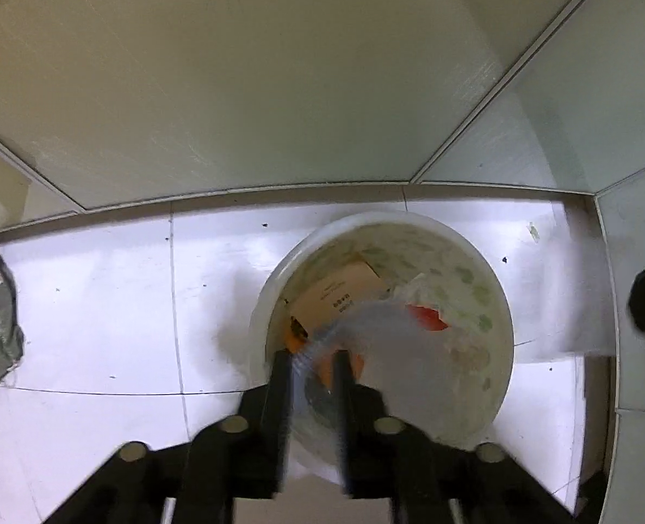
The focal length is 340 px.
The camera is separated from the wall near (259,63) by 0.181 metres.
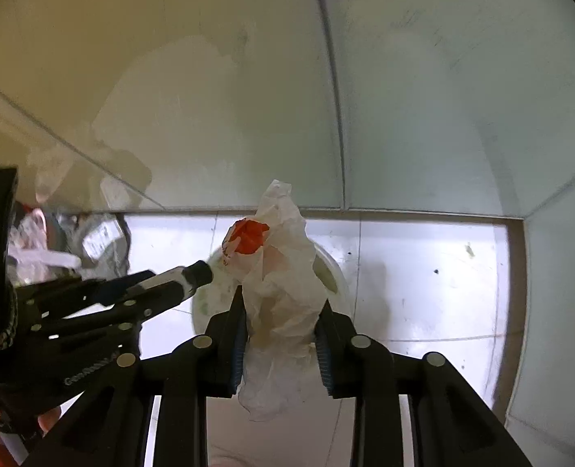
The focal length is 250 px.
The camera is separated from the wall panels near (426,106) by 0.139 metres.
